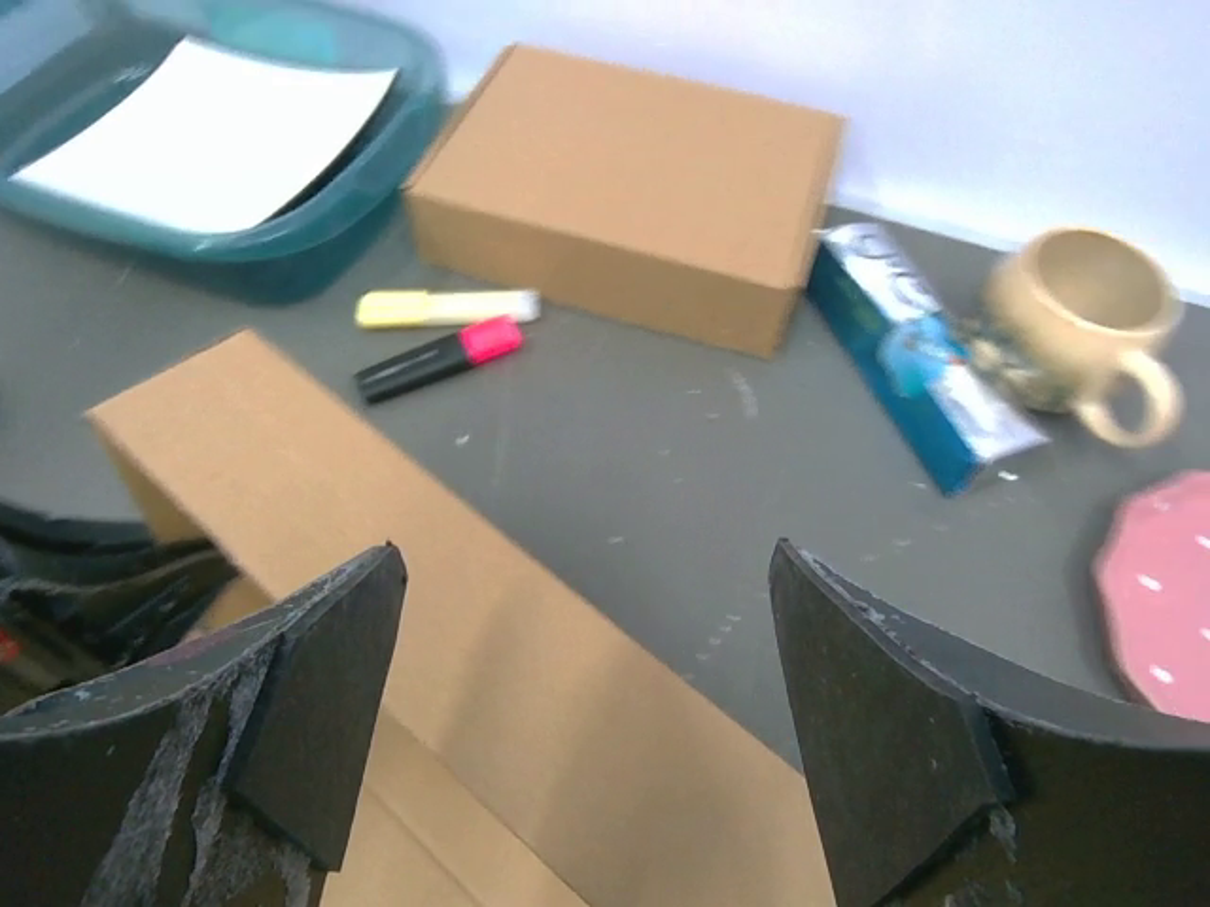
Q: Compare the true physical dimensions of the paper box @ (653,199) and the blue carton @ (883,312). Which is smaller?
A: blue carton
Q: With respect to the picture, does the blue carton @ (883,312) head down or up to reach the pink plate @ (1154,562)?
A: down
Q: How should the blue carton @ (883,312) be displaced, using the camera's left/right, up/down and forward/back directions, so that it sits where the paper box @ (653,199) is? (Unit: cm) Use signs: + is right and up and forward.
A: -14.3, 7.7, 1.7
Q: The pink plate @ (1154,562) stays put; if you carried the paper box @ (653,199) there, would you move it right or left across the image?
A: right
